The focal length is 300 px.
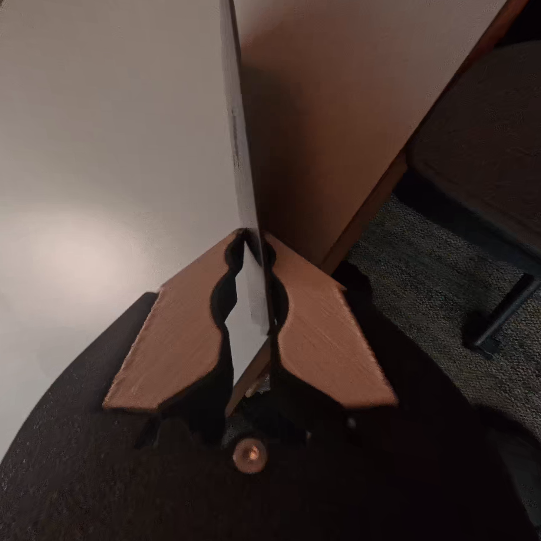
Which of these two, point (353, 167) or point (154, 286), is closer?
point (353, 167)

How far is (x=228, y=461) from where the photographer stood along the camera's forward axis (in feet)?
0.168

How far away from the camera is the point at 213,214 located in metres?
0.187

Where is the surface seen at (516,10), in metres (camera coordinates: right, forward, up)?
(0.113, 0.143, 0.122)

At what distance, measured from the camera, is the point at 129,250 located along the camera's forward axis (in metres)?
0.214

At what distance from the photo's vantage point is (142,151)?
0.728ft

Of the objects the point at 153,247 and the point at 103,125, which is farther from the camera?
the point at 103,125

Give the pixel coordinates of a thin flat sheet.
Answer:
(233, 81)

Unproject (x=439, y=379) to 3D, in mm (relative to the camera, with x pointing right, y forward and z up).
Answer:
(38, 72, -25)

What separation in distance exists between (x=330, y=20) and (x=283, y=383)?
0.199 meters

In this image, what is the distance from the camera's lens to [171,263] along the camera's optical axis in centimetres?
19.6

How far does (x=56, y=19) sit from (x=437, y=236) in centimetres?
85.4

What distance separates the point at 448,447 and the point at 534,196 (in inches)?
4.12

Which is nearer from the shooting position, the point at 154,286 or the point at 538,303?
the point at 154,286

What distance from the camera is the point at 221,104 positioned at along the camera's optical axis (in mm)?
195

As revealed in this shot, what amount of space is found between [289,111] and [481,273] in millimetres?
771

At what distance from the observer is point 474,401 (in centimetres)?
72.2

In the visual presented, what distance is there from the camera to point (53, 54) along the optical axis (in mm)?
299
